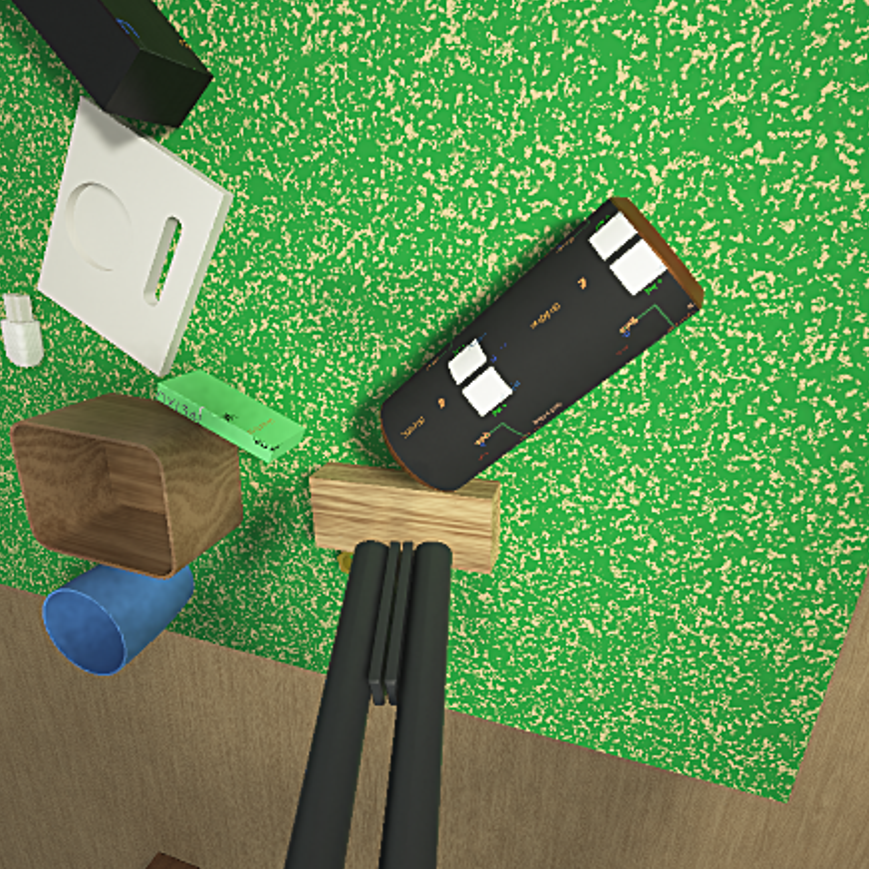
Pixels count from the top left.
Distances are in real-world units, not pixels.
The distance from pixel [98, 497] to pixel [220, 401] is 5.1 inches.
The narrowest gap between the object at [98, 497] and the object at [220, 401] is 0.3 inches.
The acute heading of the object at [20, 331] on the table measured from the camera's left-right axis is 84 degrees.
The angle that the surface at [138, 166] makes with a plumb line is 90 degrees.
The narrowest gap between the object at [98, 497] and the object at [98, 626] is 0.7 inches.
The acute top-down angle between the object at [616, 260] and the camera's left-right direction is 44 degrees.
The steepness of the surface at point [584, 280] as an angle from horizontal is 22 degrees.
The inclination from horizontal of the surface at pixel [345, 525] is 0 degrees.
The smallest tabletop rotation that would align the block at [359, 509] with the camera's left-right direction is 1 degree.
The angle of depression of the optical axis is 62 degrees.
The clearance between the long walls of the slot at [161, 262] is 0.4 inches.
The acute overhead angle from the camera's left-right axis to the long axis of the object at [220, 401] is 23 degrees.
